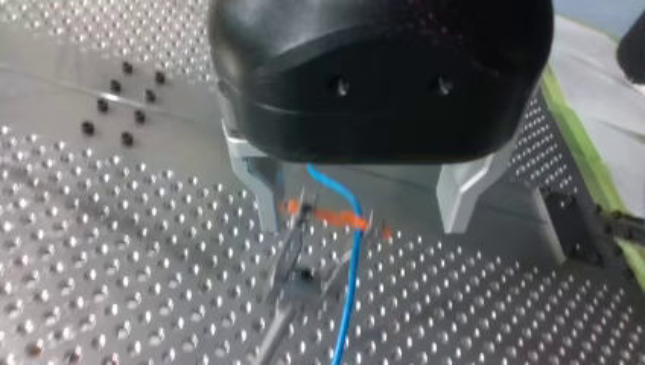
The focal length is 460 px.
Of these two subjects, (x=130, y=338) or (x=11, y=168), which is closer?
(x=130, y=338)

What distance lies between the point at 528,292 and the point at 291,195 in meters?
0.229

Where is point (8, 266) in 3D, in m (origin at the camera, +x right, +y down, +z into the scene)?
(-0.193, 0.042, 0.280)

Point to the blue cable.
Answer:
(350, 274)

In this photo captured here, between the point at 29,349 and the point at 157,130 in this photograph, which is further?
the point at 157,130

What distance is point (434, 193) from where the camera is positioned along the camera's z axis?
18.21 inches

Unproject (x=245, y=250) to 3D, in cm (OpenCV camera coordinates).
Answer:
(-6.2, 4.0, 34.9)

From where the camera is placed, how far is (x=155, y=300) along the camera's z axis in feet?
0.975

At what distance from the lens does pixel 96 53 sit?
43.4 centimetres

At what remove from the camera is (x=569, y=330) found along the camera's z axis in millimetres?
399

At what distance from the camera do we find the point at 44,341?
26.0 cm

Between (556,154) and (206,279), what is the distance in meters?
0.481

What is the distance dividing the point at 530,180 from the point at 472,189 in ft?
1.385

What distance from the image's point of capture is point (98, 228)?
1.040 feet

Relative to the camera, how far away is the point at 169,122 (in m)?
0.406

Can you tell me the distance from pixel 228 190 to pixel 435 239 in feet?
0.620

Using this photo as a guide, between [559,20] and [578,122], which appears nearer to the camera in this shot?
[578,122]

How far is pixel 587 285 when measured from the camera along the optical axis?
44.9cm
